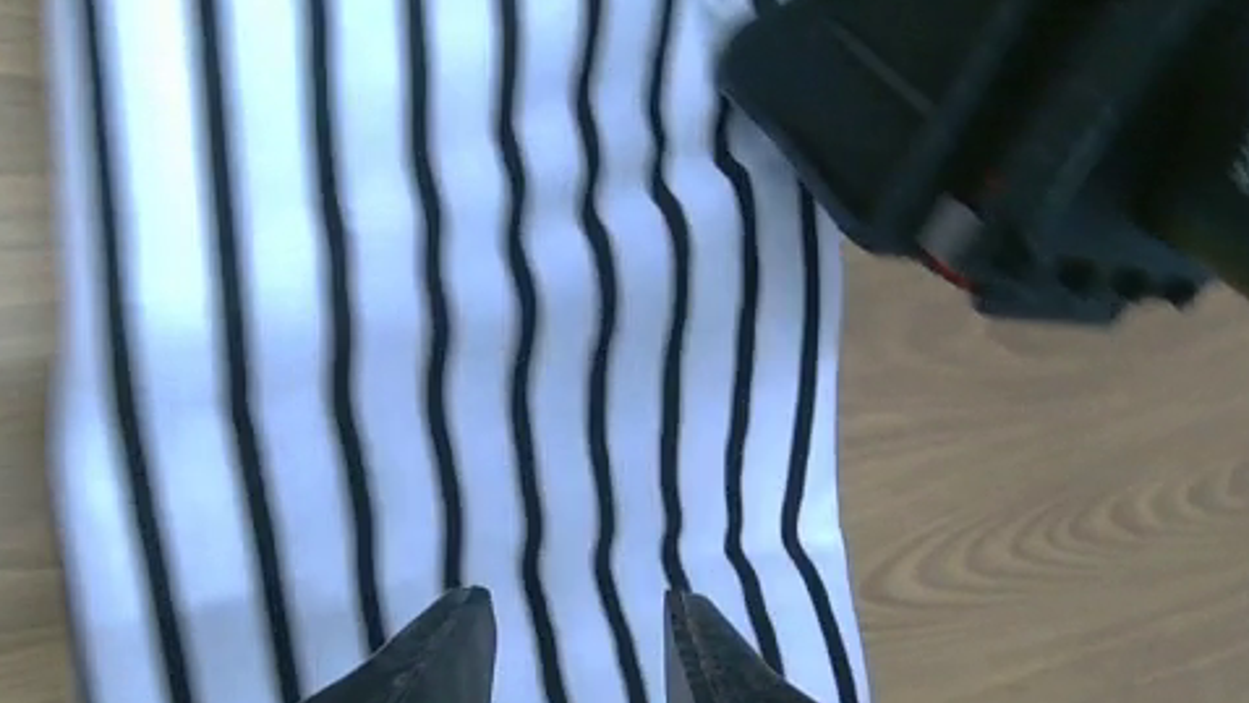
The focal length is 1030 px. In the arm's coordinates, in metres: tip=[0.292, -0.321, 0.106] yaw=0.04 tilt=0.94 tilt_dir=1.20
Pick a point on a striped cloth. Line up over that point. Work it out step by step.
Striped cloth: at (448, 296)
Spot straight below the gripper: (404, 557)
Error right in the image ~ 0.007 m
Error up in the image ~ 0.056 m
Image right, in the arm's axes = (cos(yaw), sin(yaw)) = (cos(0.04), sin(0.04)) = (0.999, 0.040)
Image up, in the arm's axes = (-sin(yaw), cos(yaw)) = (-0.040, 0.999)
Move = error right * image right + error up * image up = 0.007 * (0.999, 0.040) + 0.056 * (-0.040, 0.999) = (0.005, 0.056) m
Target = tip + move = (0.292, -0.321) + (0.005, 0.056) = (0.297, -0.265) m
Distance to move = sqrt(0.005**2 + 0.056**2) = 0.056 m
Already lined up (within 0.02 m)? 0.056 >= 0.02, so no
